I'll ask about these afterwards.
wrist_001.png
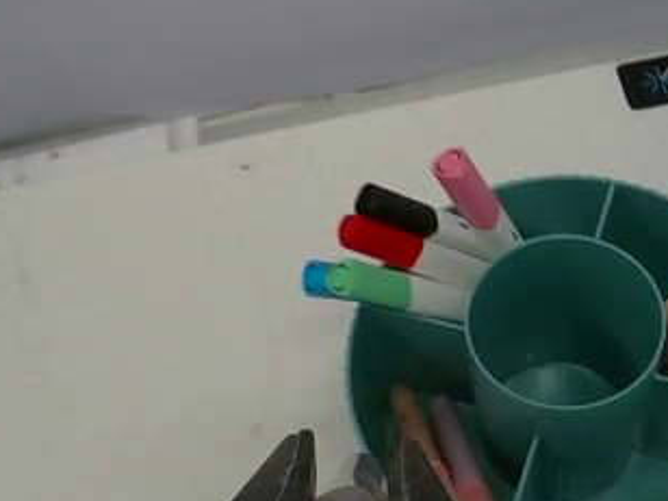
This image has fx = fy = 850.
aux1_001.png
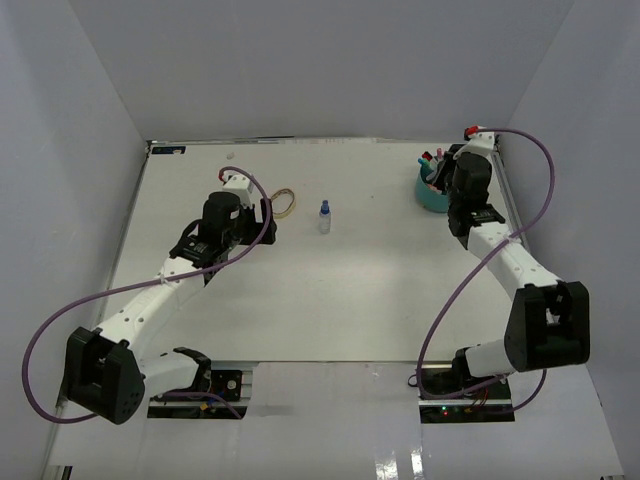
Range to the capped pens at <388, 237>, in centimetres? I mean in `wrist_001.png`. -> Roughly 29.9 cm.
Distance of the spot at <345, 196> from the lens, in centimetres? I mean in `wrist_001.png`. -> Roughly 45.7 cm.
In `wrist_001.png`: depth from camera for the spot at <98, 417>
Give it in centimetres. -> Roughly 41.4 cm.
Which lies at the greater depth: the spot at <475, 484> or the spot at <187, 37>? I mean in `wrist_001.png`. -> The spot at <187, 37>.
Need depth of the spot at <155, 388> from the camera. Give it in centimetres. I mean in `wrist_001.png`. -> Roughly 41.6 cm.
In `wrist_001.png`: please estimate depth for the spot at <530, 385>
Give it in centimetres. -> Roughly 34.7 cm.
